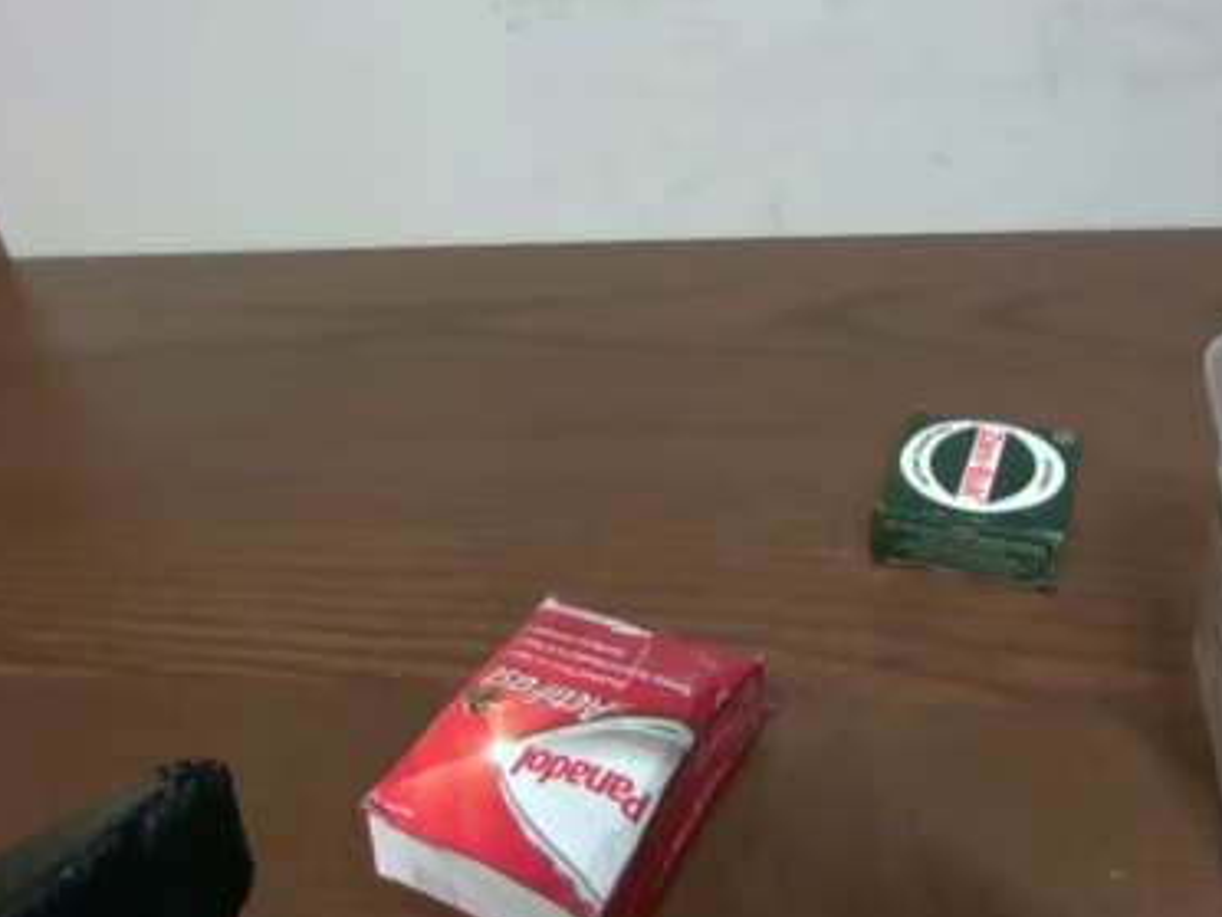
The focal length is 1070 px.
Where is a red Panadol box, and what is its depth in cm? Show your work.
Location: (543, 800)
Endpoints: (475, 914), (640, 630)
Apparent span = √((640 − 475)² + (914 − 630)²) = 328 px
Physical span ≈ 8.1 cm
Distance from the camera = focal length × physical span ÷ apparent span = 1070 × 8.1 ÷ 328 = 26.4 cm
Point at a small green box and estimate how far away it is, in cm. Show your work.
Location: (973, 504)
Endpoints: (887, 483), (1068, 512)
Apparent span = √((1068 − 887)² + (512 − 483)²) = 183 px
Physical span ≈ 6.0 cm
Distance from the camera = focal length × physical span ÷ apparent span = 1070 × 6.0 ÷ 183 = 35.1 cm
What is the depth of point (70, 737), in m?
0.332
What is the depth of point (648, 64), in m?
0.573
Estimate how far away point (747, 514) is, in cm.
40.1
